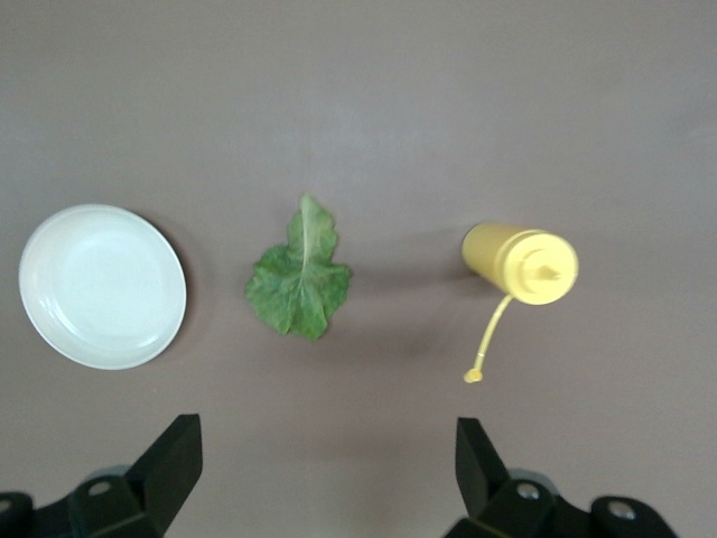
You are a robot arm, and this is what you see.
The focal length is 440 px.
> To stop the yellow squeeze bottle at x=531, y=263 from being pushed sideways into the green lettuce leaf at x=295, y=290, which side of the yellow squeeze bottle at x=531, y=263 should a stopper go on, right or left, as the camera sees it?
left
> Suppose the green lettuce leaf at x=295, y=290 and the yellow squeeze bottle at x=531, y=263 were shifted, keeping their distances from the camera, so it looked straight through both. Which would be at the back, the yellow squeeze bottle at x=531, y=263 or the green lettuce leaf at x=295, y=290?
the green lettuce leaf
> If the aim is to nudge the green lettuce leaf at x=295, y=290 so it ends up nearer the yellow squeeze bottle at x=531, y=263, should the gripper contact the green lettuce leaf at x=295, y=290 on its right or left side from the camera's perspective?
left
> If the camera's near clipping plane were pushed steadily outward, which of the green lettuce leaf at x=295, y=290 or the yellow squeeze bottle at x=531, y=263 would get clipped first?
the yellow squeeze bottle
